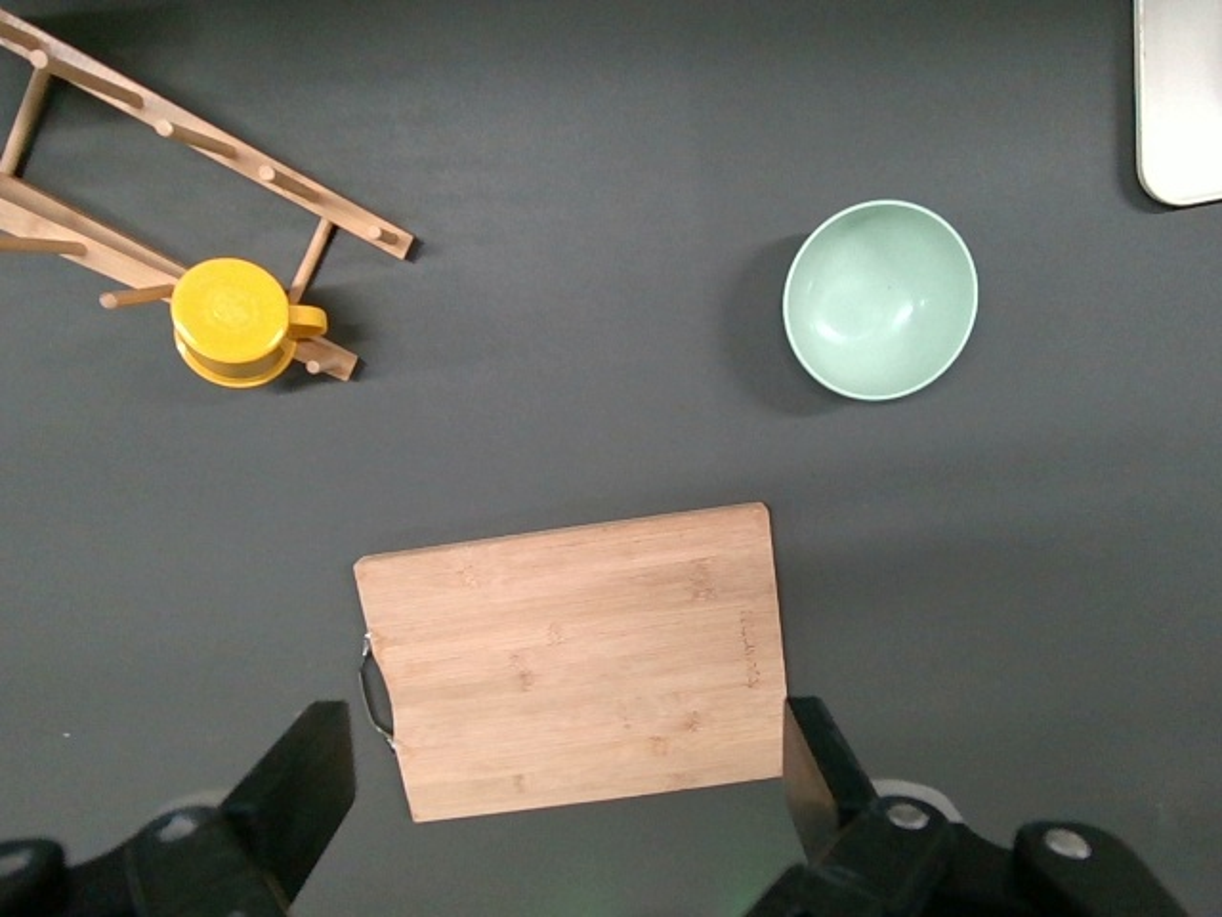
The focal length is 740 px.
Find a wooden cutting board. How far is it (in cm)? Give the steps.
Pixel: (587, 663)
Opposite edges: (388, 690), (780, 638)
Size in the image = √((780 − 388)² + (690 − 638)²) = 395 px
True size ≈ 32.6 cm
Distance from the camera = focal length × true size ÷ size in the image = 740 × 32.6 ÷ 395 = 61.1 cm
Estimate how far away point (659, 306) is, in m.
0.56
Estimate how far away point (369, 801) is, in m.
0.65
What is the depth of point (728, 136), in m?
0.54
